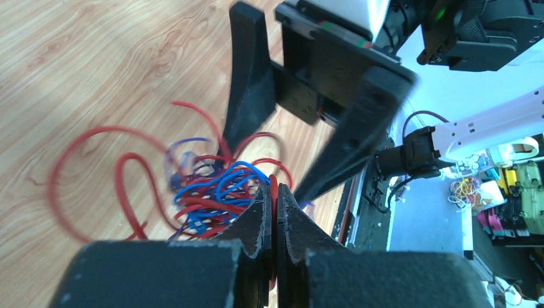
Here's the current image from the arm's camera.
**what's the real distance the spot at pixel 55,79 to the spot at pixel 127,226
(in centimeters) Leave out the unit.**
16

**Distance, the spot at pixel 251,45 to the spot at pixel 281,12? (in centimeters) Leave out the unit.**
3

**Which of the spot at pixel 24,217 and the spot at pixel 55,79 is at the greater distance from the camera?**
spot at pixel 55,79

**At what distance from the camera does the spot at pixel 281,12 appear? (in centimeters) Leave out the unit.**
16

**How far into the scene is the spot at pixel 160,210, counting from the camera? (in centimeters) Leave out the unit.**
30

**What's the range from the camera to the spot at pixel 473,201? (in centimeters) Leave out the unit.**
85

